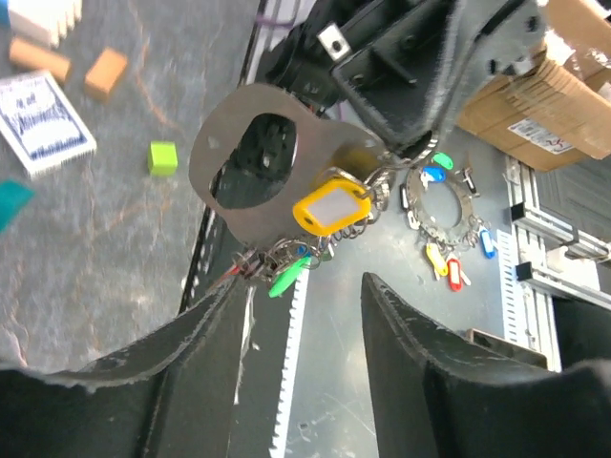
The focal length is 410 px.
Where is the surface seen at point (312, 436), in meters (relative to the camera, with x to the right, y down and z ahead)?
(0.007, 0.214, 0.422)

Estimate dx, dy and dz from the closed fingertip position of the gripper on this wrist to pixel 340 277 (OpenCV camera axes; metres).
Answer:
(0.044, 0.040, 0.358)

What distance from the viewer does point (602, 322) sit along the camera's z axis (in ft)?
2.246

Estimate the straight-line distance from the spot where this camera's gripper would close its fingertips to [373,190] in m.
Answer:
0.049

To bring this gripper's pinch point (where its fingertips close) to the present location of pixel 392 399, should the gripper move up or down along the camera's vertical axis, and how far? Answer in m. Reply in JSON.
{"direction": "down", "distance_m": 0.020}

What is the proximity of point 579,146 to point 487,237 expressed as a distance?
23.5 cm

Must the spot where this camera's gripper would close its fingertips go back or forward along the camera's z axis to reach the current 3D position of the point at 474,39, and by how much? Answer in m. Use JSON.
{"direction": "forward", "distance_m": 0.040}

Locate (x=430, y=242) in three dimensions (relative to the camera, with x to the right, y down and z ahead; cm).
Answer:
(18.1, 2.0, 59.8)

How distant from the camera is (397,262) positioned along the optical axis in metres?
0.559

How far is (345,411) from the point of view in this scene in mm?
448

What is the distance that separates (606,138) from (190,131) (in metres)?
0.654

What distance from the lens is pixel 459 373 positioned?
0.204 feet

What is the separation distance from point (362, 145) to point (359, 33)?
94mm

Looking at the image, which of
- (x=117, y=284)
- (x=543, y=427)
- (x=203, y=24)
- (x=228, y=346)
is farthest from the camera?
(x=203, y=24)

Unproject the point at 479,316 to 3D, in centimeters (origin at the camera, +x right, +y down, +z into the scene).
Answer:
(25.3, 12.7, 59.7)

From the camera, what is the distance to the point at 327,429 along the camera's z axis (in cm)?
43.2

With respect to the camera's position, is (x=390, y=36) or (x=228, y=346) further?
(x=390, y=36)

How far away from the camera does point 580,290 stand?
2.302 ft

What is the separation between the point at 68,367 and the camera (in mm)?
347

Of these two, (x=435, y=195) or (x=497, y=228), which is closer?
(x=435, y=195)

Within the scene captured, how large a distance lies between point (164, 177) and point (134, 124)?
6.9cm

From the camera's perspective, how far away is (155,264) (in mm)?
409

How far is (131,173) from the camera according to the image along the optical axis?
1.407 ft

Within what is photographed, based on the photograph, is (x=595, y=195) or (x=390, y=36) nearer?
(x=390, y=36)

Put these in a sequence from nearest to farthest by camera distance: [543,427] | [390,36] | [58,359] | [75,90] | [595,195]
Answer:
1. [543,427]
2. [390,36]
3. [58,359]
4. [75,90]
5. [595,195]

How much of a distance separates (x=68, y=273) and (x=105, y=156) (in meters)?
0.125

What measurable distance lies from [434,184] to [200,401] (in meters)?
0.615
